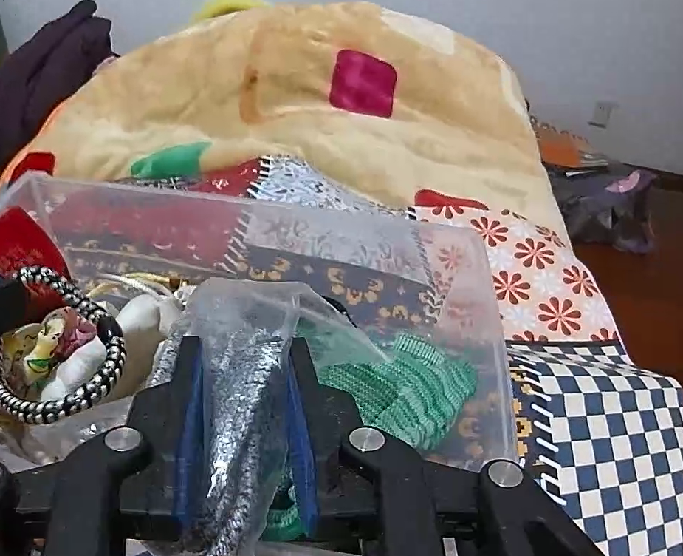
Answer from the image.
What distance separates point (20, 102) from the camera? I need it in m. About 0.565 metres
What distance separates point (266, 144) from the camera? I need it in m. About 0.441 metres
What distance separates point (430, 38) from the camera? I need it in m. About 0.595 metres
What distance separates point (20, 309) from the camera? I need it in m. About 0.127 metres
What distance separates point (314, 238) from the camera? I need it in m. About 0.232 metres
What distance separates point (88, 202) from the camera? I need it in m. About 0.225 metres
